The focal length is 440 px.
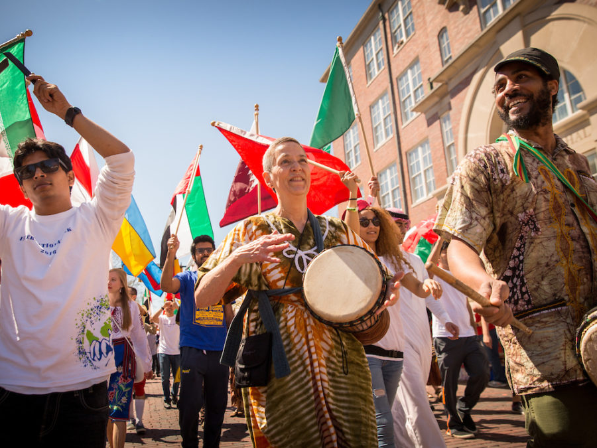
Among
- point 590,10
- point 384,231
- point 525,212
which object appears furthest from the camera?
point 590,10

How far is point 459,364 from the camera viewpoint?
240 inches

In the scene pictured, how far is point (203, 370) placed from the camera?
4.96 metres

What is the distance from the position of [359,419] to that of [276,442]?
446 millimetres

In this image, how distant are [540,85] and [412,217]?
18788mm

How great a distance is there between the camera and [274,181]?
10.0ft

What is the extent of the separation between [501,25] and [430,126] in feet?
18.0

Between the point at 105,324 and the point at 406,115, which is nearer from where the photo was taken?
the point at 105,324

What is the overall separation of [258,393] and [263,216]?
1.08 meters

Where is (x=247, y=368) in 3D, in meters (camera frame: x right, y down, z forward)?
(-0.27, 0.77, 2.36)

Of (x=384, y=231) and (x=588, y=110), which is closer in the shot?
(x=384, y=231)

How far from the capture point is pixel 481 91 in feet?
47.0

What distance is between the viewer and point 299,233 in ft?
9.20

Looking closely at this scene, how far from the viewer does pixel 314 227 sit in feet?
9.31

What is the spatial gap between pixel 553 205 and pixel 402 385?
274 cm

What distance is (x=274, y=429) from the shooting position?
7.44 ft

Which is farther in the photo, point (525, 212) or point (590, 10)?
point (590, 10)

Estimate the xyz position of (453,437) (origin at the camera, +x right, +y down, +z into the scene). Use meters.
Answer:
(1.94, 2.68, 5.63)

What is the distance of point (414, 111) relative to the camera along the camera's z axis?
1903 centimetres

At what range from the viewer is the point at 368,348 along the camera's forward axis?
387cm

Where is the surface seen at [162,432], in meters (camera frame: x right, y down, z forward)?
(-2.16, 3.31, 6.96)

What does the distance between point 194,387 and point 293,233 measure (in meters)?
2.88

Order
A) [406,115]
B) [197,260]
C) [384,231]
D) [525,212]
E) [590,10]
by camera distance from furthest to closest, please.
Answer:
[406,115]
[590,10]
[197,260]
[384,231]
[525,212]
